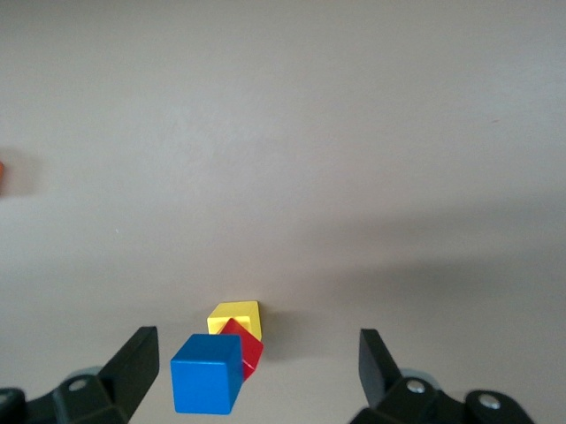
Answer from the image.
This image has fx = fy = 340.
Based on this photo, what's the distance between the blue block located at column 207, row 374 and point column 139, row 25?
approx. 15.4 inches
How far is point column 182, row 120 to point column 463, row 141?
approx. 12.7 inches
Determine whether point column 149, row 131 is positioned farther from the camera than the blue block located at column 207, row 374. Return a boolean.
true
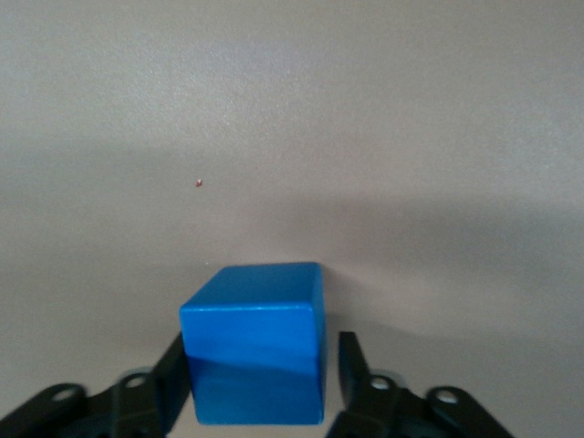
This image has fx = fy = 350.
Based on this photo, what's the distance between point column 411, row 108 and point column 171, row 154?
approx. 4.4 inches
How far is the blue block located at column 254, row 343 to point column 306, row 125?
approx. 3.7 inches
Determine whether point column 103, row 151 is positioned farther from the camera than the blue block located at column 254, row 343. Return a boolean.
true
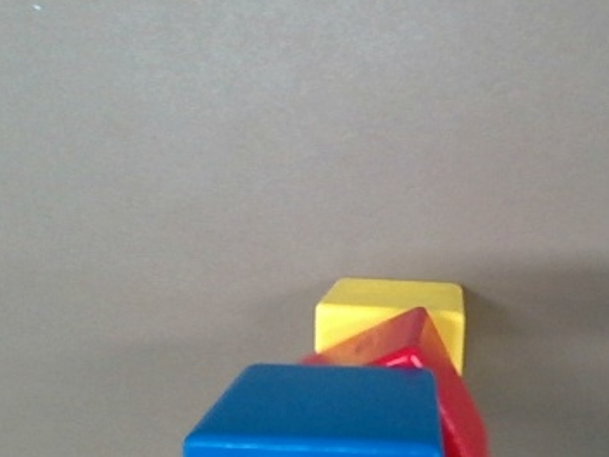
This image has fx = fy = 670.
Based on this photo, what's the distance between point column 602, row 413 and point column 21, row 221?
approx. 9.9 inches
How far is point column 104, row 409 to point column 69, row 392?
approx. 0.7 inches
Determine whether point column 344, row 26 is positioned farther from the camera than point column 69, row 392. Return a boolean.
false
